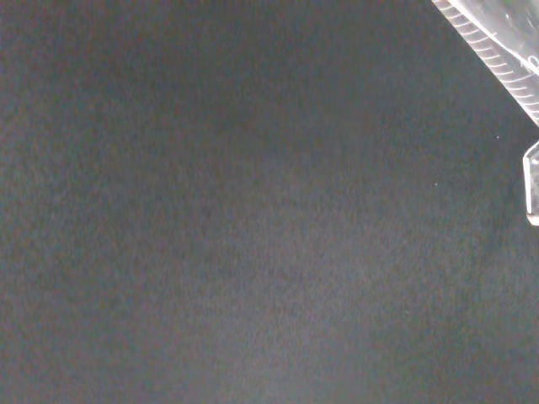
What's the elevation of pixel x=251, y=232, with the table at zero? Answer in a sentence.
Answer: Its height is 0 mm.
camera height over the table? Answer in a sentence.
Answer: The camera is at 277 mm.
